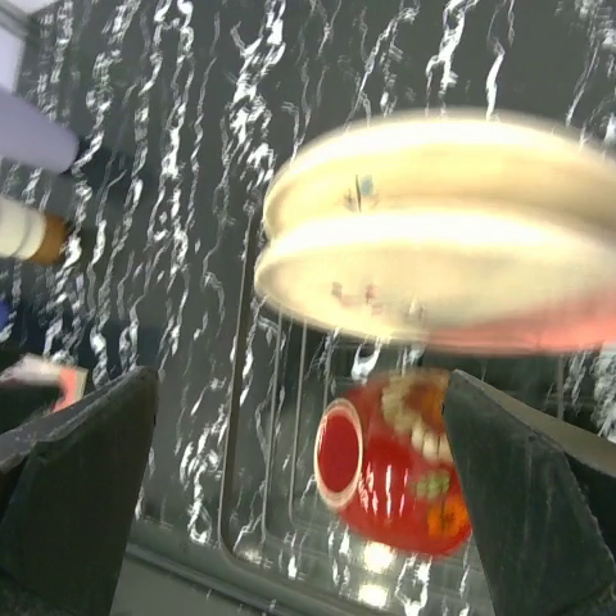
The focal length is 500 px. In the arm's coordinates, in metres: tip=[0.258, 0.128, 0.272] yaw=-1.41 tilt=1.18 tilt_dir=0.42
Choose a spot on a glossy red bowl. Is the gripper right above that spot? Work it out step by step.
Glossy red bowl: pixel (383, 462)
Where the gripper would land: (487, 409)
Error right in the image: about -0.031 m
Error up in the image: about -0.031 m
Image right, in the arm's axes = (cos(yaw), sin(yaw)) = (cos(-1.41), sin(-1.41)) = (0.160, -0.987)
Image up, in the arm's axes = (-sin(yaw), cos(yaw)) = (0.987, 0.160)
Move = error right * image right + error up * image up = -0.031 * (0.160, -0.987) + (-0.031) * (0.987, 0.160) = (-0.036, 0.026) m
Target = tip + move = (0.258, 0.128) + (-0.036, 0.026) = (0.222, 0.154) m
Distance to move = sqrt((-0.036)^2 + 0.026^2) = 0.044 m
Lined up (within 0.02 m)? 0.044 >= 0.02, so no
